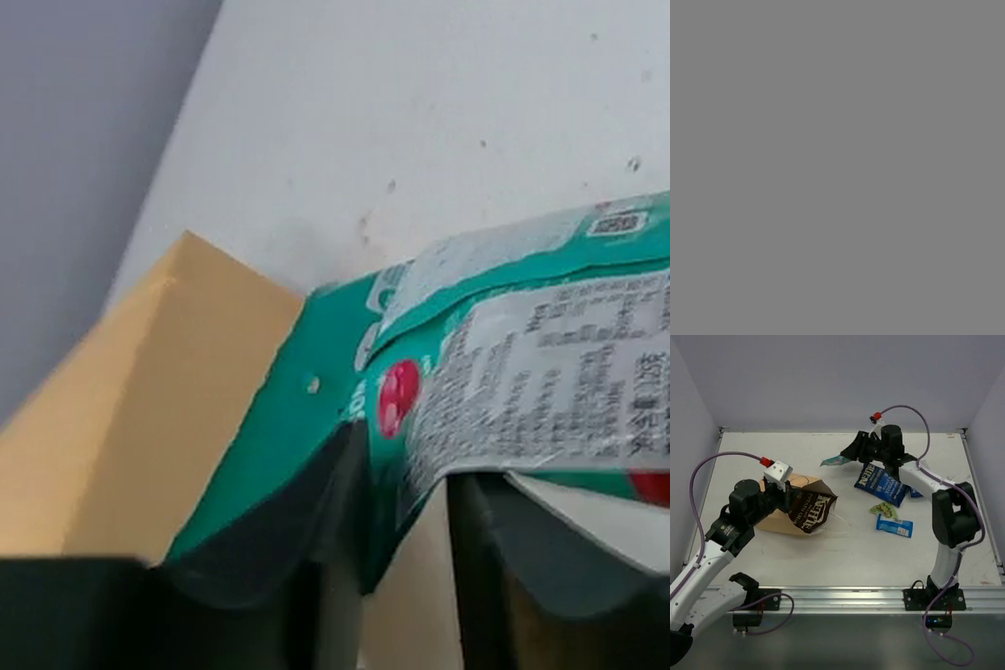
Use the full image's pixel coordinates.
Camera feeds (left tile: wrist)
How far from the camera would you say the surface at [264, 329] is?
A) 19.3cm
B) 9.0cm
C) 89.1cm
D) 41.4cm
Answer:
D
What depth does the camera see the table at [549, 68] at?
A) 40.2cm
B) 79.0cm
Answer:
A
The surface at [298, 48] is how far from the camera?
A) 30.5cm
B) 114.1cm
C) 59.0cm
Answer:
C
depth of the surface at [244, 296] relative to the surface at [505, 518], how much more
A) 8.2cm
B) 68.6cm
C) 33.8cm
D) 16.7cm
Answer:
C
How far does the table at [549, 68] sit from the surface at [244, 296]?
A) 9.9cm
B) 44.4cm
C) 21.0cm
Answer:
C
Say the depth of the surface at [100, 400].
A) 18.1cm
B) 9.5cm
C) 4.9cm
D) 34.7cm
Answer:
D
